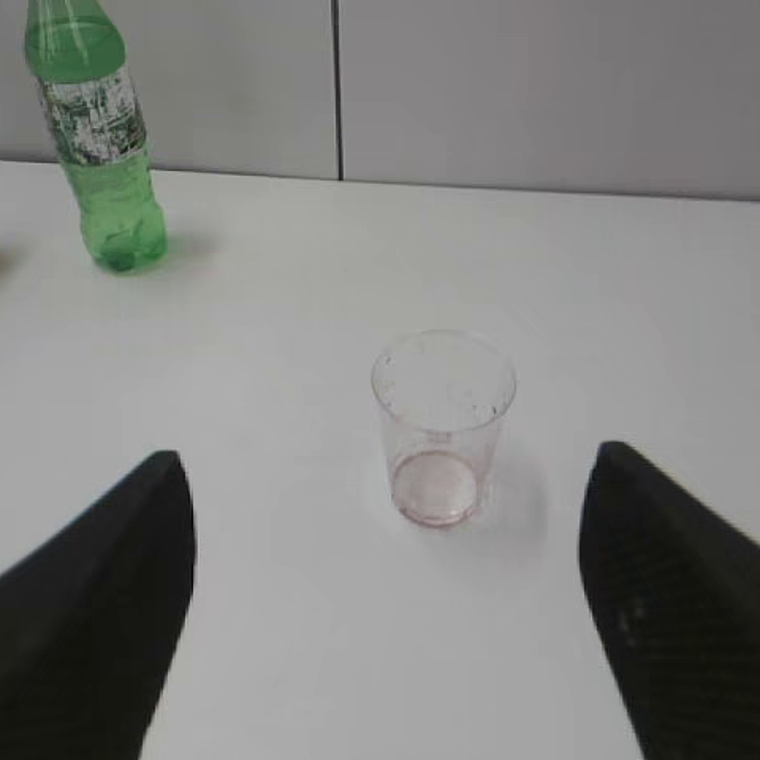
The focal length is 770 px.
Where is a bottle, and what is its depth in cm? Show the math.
Pixel: (73, 43)
Endpoints: (56, 143), (142, 115)
Apparent span = √((142 − 56)² + (143 − 115)²) = 90 px
Physical span ≈ 5.8 cm
Distance = focal length × physical span / apparent span = 770 × 5.8 / 90 = 49.6 cm
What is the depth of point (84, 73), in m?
0.480
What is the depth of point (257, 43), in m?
0.599
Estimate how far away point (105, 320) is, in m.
0.548
